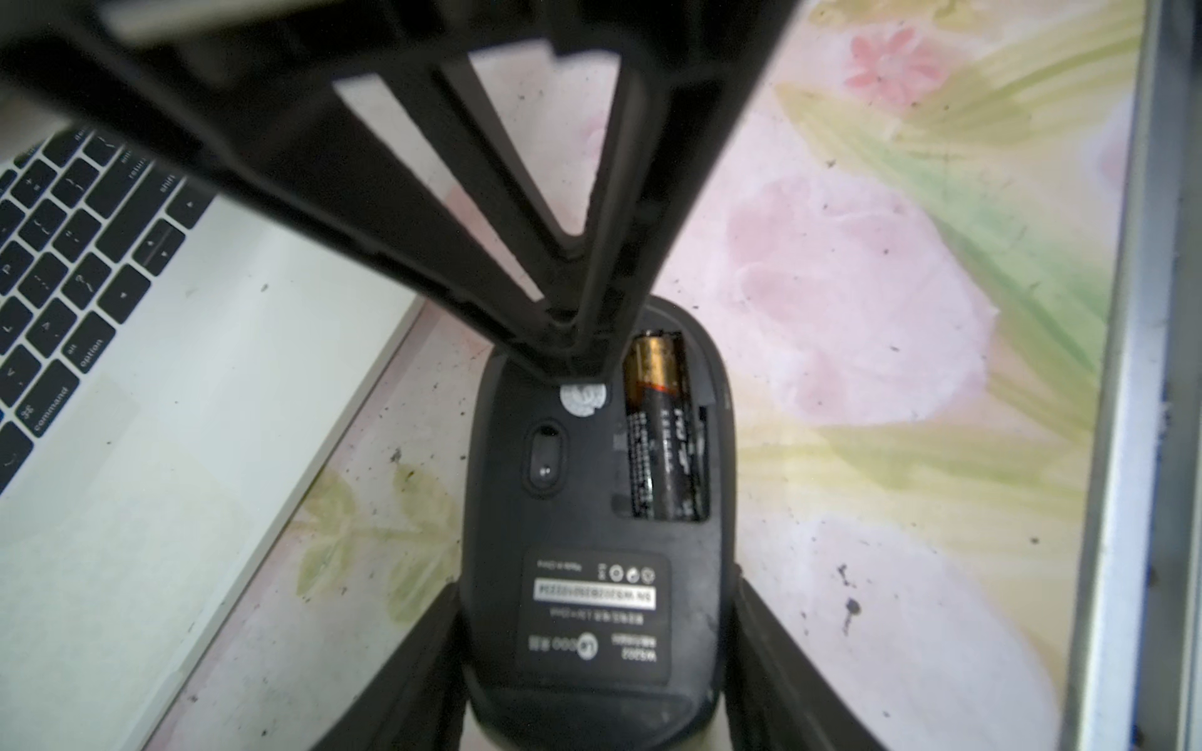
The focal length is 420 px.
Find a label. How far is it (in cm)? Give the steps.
Location: (595, 624)
Edge pixels: (519, 613), (669, 618)
Span in pixels = √((669 - 519)² + (618 - 613)²) = 150 px
Physical span ≈ 2.8 cm
Depth = focal length · physical span / span in pixels = 420 · 2.8 / 150 = 7.8 cm
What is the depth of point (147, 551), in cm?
12.6
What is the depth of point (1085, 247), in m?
0.114
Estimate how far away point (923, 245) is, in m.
0.120
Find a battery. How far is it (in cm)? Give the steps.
Location: (657, 400)
Edge pixels: (653, 331), (665, 519)
Span in pixels = √((665 - 653)² + (519 - 331)²) = 188 px
Physical span ≈ 3.9 cm
Depth = focal length · physical span / span in pixels = 420 · 3.9 / 188 = 8.7 cm
